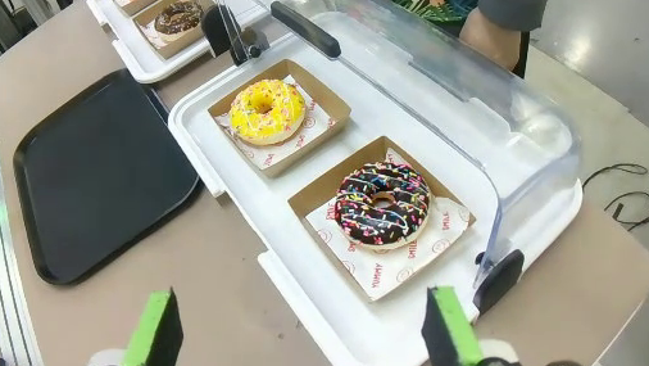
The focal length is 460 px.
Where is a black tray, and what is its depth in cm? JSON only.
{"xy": [105, 172], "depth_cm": 62.1}
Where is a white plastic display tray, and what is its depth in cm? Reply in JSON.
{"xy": [370, 342], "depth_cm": 38.6}
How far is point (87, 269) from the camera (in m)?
0.516
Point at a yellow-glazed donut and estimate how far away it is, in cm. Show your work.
Pixel: (267, 111)
Edges: (230, 112), (304, 112)
Size in pixels = 304 − 230 = 74 px
True size ≈ 9.3 cm
Depth = focal length × true size / size in pixels = 460 × 9.3 / 74 = 57.8 cm
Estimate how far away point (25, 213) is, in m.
0.604
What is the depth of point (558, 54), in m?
1.585
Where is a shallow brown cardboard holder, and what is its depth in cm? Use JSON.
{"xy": [339, 111], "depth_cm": 53.7}
